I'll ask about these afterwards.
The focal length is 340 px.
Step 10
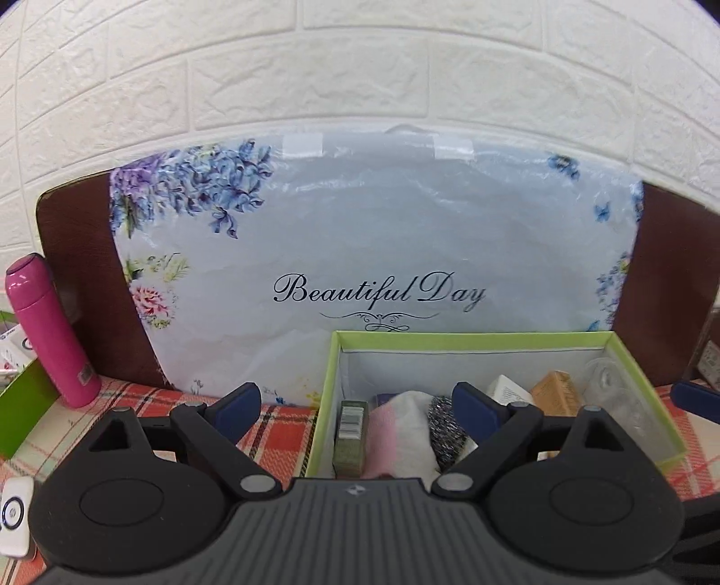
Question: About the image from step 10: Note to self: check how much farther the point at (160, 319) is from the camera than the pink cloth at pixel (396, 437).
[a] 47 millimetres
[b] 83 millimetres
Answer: a

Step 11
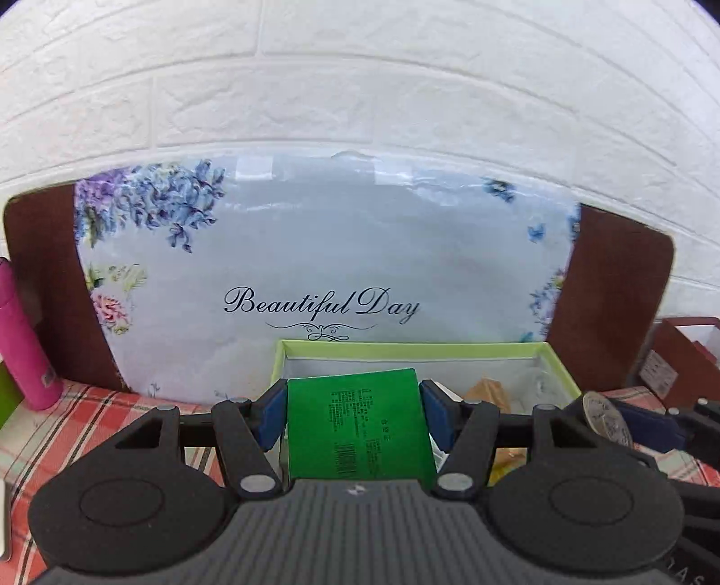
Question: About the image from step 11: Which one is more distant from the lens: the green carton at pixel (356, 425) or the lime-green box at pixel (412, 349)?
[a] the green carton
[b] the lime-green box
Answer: b

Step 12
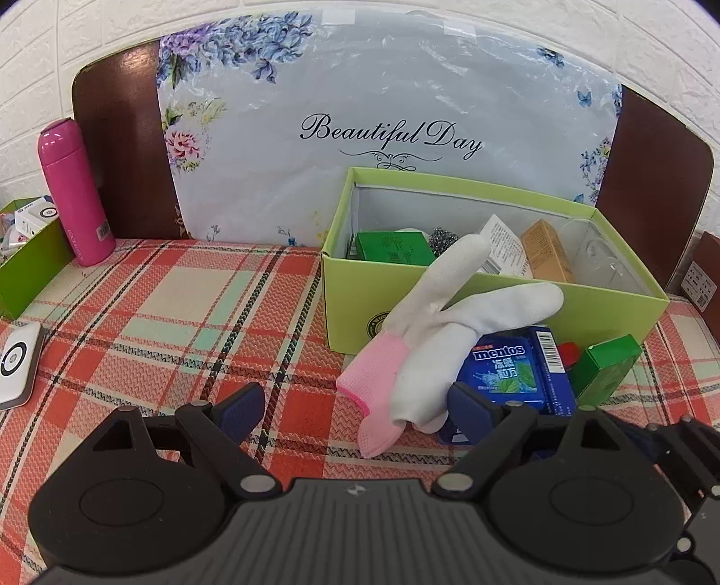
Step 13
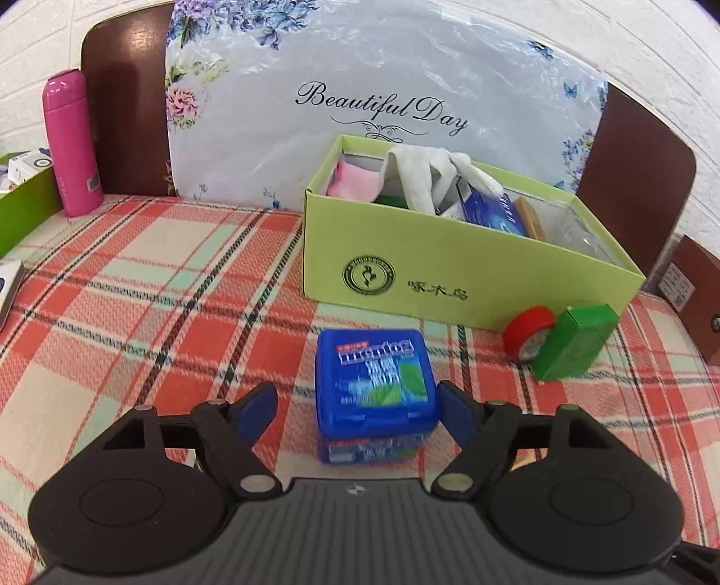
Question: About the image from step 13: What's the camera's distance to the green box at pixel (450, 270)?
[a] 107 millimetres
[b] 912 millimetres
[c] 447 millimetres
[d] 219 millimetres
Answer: d

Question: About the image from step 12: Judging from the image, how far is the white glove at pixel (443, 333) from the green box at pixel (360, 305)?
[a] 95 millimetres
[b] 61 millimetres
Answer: b

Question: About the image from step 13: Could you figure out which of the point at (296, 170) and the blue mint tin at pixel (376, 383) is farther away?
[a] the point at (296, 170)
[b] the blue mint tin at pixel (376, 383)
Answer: a

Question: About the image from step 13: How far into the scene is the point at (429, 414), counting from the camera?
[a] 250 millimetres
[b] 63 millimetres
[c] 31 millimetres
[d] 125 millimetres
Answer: d

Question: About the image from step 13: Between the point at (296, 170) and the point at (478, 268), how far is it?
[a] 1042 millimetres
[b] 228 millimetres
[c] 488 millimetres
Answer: b

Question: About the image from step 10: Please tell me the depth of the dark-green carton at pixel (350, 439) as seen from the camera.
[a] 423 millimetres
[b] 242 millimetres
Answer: b

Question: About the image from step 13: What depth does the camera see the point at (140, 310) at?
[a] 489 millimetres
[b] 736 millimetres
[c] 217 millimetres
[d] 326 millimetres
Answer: c

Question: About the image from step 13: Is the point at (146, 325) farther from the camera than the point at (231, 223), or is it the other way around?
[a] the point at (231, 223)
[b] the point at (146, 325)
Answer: a

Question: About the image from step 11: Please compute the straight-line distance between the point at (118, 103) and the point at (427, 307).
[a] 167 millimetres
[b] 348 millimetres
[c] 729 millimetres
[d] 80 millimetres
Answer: b

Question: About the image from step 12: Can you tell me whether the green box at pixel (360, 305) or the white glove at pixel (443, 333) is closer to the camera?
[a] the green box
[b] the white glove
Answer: b

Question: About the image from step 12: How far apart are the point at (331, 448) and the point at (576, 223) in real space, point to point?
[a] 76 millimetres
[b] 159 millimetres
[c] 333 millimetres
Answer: c

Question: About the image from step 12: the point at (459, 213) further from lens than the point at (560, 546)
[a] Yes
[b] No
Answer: a

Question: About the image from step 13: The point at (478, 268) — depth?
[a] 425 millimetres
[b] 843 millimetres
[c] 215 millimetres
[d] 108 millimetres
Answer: c

